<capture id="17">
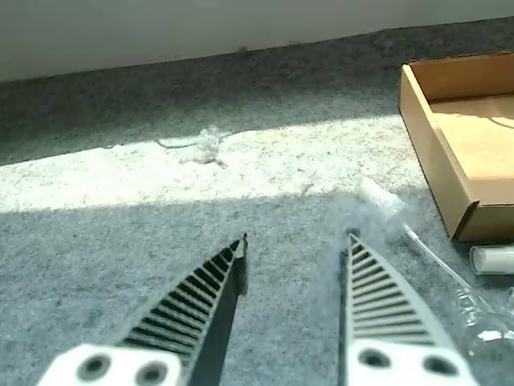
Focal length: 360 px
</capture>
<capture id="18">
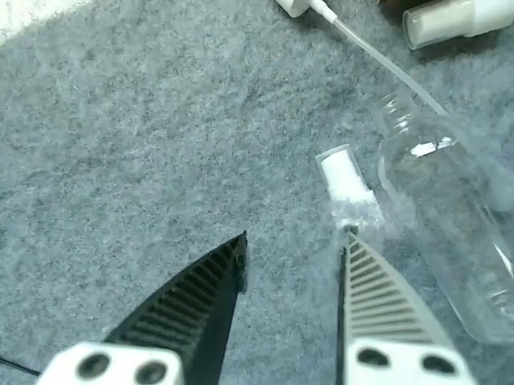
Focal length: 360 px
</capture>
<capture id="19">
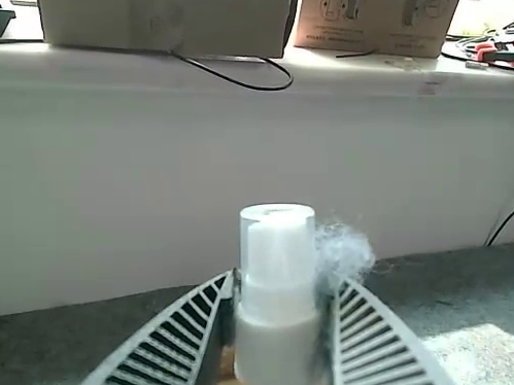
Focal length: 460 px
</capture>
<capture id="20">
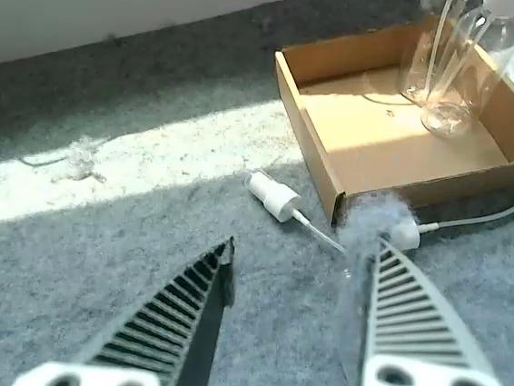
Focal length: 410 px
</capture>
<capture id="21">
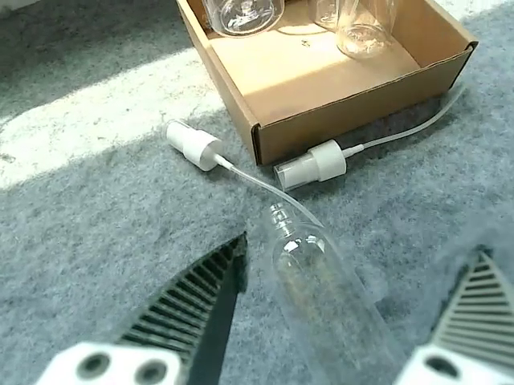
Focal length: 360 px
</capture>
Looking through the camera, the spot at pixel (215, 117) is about 26.9 cm away.
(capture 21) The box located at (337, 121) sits 23.2 cm from the camera.
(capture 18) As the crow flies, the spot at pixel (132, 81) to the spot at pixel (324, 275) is 14.5 cm.
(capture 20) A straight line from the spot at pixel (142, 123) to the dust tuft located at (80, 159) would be 6.0 cm long.
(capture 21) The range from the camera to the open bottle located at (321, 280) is 20.6 cm.
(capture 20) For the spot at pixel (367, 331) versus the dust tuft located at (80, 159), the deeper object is the dust tuft located at (80, 159).
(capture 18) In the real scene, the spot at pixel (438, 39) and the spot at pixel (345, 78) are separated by 4.3 cm, point to point.
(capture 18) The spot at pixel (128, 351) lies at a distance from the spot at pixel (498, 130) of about 18.1 cm.
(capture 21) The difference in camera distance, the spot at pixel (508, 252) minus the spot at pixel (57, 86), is -9.4 cm.
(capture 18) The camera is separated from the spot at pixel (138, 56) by 19.3 cm.
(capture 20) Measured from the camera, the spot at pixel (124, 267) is 28.2 cm away.
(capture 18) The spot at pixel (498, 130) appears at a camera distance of 17.1 cm.
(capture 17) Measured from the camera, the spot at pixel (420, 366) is 7.2 cm away.
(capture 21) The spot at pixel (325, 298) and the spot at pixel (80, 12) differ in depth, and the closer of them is the spot at pixel (325, 298).
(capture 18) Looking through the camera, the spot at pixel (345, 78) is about 17.9 cm away.
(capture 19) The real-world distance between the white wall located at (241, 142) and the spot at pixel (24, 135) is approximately 19.3 cm.
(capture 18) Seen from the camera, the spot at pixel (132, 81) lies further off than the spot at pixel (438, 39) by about 3.2 cm.
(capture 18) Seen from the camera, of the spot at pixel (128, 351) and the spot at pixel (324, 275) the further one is the spot at pixel (324, 275).
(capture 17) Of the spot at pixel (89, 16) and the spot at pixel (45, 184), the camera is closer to the spot at pixel (45, 184).
